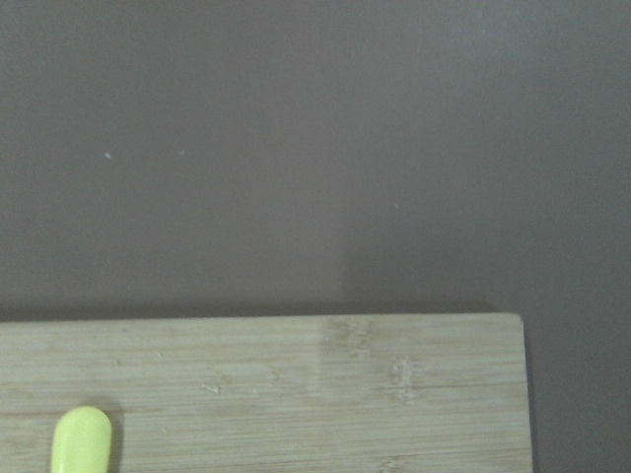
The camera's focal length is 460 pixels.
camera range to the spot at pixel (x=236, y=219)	236 mm
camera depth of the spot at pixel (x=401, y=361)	222 mm
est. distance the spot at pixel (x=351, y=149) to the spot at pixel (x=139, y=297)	133 mm
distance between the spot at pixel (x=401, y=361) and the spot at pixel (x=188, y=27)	206 mm
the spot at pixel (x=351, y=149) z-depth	249 mm
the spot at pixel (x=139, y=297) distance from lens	225 mm
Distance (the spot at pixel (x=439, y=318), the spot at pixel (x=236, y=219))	114 mm
